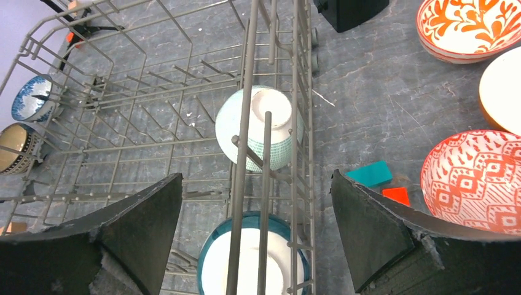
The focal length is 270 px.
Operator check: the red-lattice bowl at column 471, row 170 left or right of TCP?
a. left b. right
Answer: b
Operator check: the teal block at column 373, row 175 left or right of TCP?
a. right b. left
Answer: a
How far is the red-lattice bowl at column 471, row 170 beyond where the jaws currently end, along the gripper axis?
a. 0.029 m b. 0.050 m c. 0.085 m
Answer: c
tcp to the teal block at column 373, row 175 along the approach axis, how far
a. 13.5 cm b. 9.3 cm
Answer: b
